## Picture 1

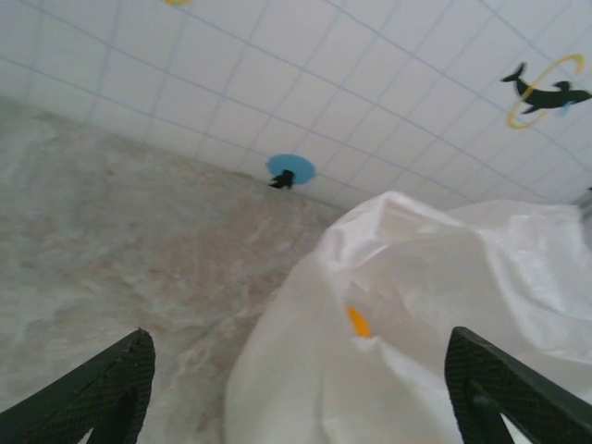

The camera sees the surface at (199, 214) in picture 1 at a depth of 489 millimeters.
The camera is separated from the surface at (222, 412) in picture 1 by 347 millimeters.
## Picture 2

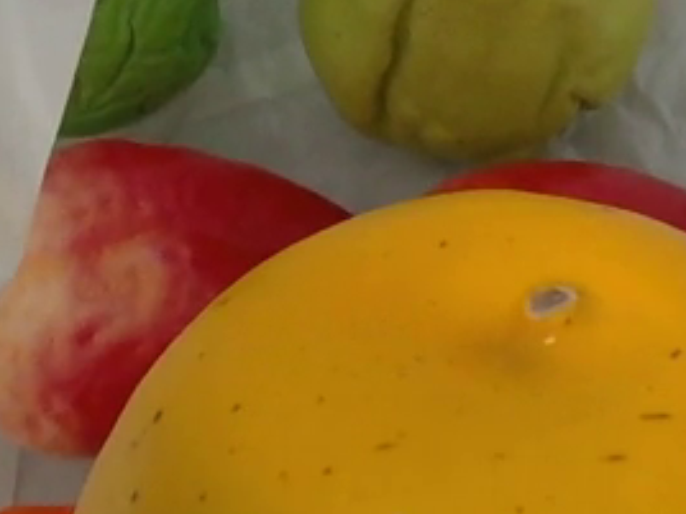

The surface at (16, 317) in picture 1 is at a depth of 309 millimeters.
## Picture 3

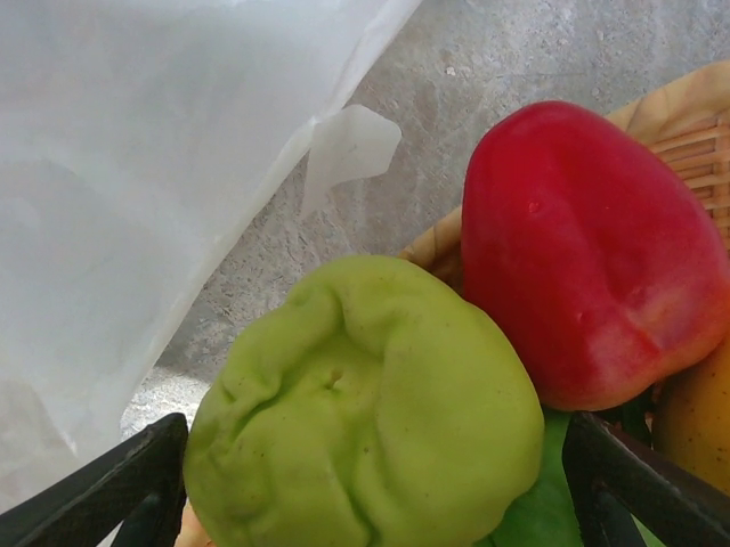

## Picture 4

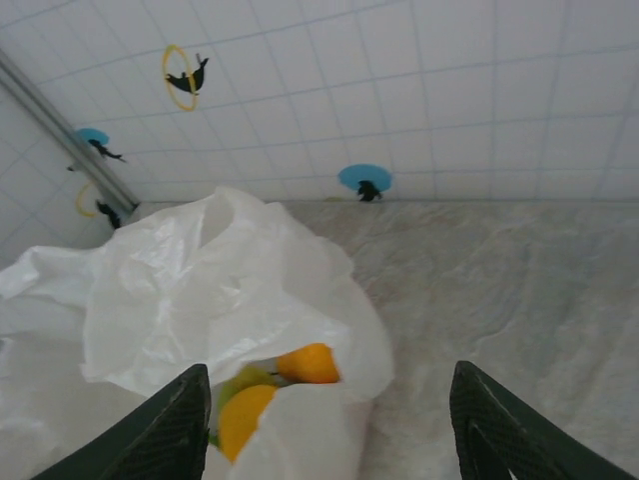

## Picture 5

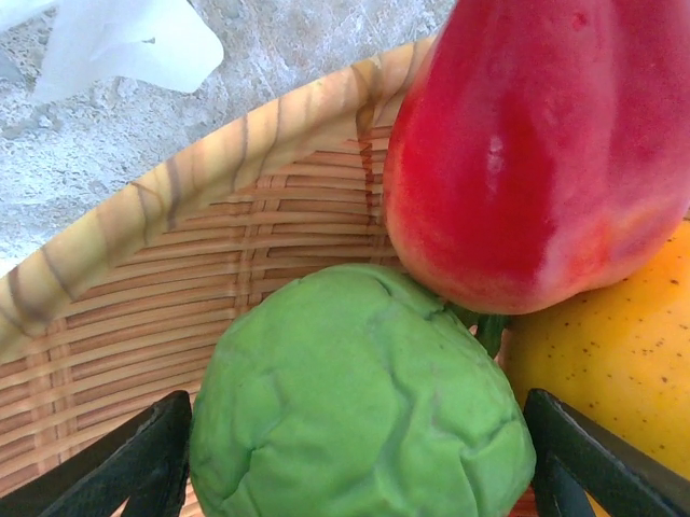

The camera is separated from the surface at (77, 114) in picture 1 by 490 millimeters.
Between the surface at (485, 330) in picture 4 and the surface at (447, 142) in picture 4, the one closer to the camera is the surface at (485, 330) in picture 4.
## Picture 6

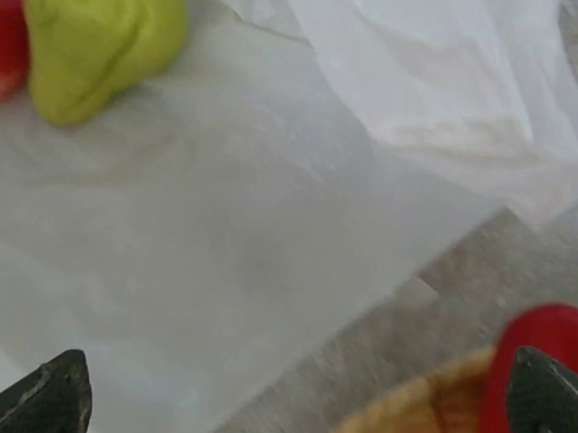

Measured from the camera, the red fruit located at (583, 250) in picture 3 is 90 millimeters away.
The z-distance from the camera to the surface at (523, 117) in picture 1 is 598 millimeters.
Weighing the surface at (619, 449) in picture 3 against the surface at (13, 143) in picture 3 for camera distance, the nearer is the surface at (619, 449) in picture 3.
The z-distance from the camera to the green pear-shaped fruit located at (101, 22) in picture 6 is 212 millimeters.
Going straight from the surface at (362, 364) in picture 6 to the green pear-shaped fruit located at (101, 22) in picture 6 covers 179 millimeters.
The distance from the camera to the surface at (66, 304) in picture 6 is 238 millimeters.
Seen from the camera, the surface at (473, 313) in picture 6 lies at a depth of 226 millimeters.
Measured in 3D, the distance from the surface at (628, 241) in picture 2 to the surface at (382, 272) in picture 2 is 22 millimeters.
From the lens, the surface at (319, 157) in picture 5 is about 96 millimeters away.
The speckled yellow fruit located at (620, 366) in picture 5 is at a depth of 85 millimeters.
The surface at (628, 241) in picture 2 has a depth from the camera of 87 millimeters.
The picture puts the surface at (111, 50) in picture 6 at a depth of 221 millimeters.
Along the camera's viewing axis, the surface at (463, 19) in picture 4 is 401 millimeters out.
